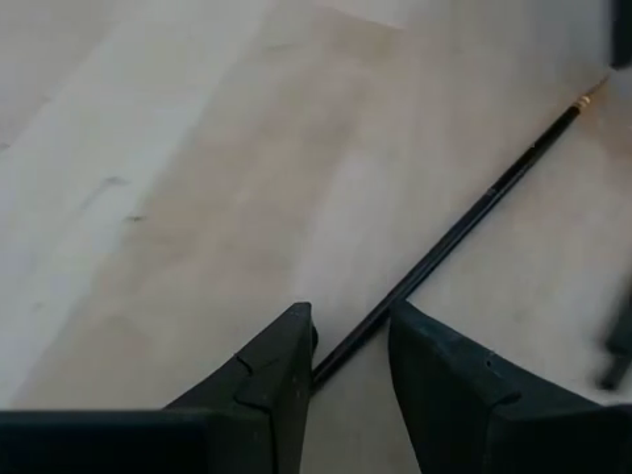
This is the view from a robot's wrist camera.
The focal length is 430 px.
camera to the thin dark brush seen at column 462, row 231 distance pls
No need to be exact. 12 centimeters.
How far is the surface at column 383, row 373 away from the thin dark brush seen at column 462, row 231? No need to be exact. 5 centimeters.
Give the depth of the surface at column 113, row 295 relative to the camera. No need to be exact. 11 centimeters.
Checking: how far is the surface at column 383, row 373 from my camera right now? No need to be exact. 10 centimeters.
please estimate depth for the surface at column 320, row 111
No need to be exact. 13 centimeters.
